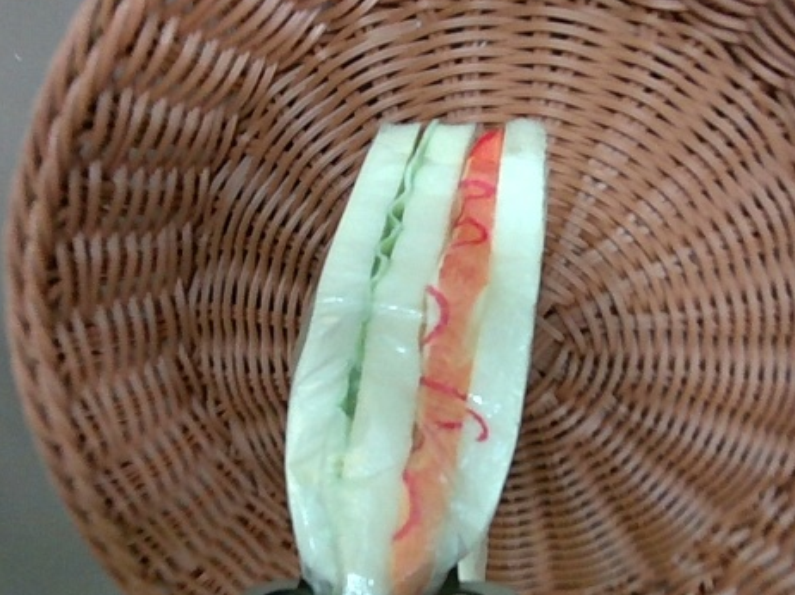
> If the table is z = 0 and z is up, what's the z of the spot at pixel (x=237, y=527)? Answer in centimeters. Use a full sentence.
Relative to the table, the height of the spot at pixel (x=237, y=527) is 2.3 centimetres.
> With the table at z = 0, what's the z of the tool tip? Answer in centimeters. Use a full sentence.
The tool tip's height over the table is 8.8 centimetres.
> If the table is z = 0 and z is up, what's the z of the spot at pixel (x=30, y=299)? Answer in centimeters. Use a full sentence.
The spot at pixel (x=30, y=299) is 5.5 centimetres above the table.
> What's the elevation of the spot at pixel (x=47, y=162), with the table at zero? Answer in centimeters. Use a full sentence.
The spot at pixel (x=47, y=162) is 5.6 centimetres above the table.
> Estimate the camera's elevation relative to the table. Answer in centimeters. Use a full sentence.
The lens's height over the table is 23.0 centimetres.
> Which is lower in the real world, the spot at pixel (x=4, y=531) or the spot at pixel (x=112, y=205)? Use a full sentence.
Of the spot at pixel (x=4, y=531) and the spot at pixel (x=112, y=205), the spot at pixel (x=4, y=531) is lower.
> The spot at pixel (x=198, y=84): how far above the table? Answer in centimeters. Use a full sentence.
The spot at pixel (x=198, y=84) is 3.0 centimetres above the table.
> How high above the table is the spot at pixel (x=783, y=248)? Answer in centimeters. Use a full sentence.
The spot at pixel (x=783, y=248) is 1.6 centimetres above the table.
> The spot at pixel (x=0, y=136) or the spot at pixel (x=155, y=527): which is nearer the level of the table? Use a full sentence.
Of the spot at pixel (x=0, y=136) and the spot at pixel (x=155, y=527), the spot at pixel (x=0, y=136) is lower.
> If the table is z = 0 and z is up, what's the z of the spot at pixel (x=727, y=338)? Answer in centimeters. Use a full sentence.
Measured up from the table, the spot at pixel (x=727, y=338) is at 1.7 centimetres.
